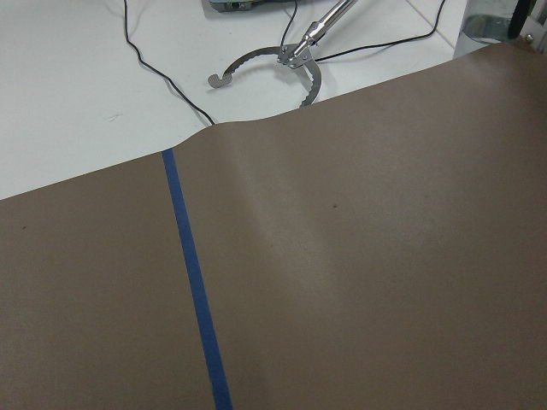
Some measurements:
**Question:** Distance to the point at 346,31 exceeds distance to the point at 244,336 by how much? Measure in metres.
**Answer:** by 0.343 meters

**Question:** Between the point at 530,81 and the point at 244,336, how far is it? Measure in metres.
**Answer:** Around 0.344 meters, point to point.

**Question:** Looking at this photo, what's the depth of the point at 530,81? Measure in metres.
**Answer:** Around 0.368 meters.

**Question:** Tell me if the point at 451,309 is nearer to the camera than 0.6 meters. Reply YES or NO.
**Answer:** YES

**Question:** Give the 3D distance separating the point at 68,354 and the point at 451,309. Measure in metres.
**Answer:** It's about 0.263 meters.

